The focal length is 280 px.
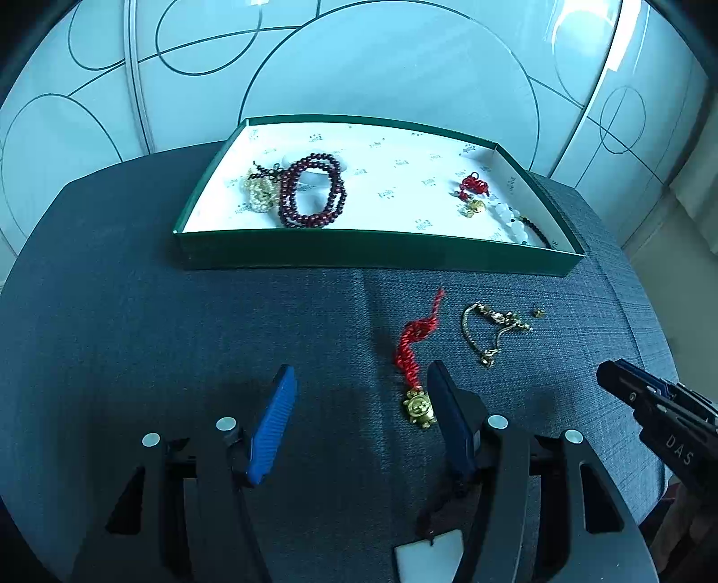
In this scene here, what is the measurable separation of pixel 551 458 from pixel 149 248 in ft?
0.892

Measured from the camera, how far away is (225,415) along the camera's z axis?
0.120m

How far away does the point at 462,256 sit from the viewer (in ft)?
0.592

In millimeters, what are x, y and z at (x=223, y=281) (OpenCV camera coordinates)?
(-91, -12, 165)

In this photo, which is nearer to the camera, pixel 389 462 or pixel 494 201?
pixel 389 462

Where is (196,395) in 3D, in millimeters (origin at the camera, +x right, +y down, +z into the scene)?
(-89, 51, 122)

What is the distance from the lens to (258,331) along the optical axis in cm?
14.9

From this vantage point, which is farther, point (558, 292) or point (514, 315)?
point (558, 292)

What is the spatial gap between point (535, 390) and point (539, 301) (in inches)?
3.19

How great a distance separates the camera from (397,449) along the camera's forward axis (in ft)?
0.404

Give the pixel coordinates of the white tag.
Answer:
[429,556]

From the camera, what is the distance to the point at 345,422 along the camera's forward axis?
129mm

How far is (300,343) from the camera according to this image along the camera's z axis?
15.0 centimetres

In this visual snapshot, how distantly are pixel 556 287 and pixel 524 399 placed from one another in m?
0.124

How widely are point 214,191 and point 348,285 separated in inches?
5.67

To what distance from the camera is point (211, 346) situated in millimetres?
139

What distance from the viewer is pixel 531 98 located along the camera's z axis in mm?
283

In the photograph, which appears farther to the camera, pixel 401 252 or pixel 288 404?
pixel 401 252
